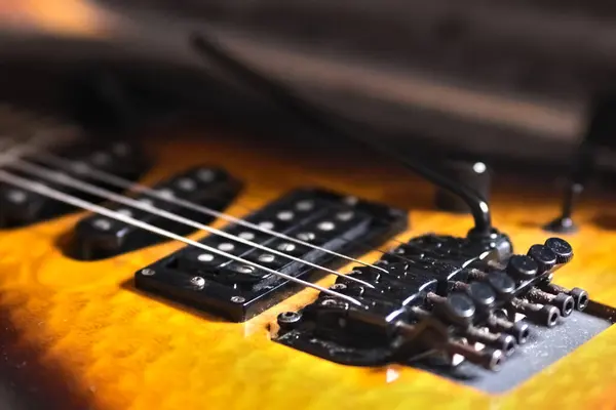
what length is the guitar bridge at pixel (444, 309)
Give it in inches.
Maybe 3.5 in.
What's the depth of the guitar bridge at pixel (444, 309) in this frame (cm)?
Estimated at 39.0 cm.
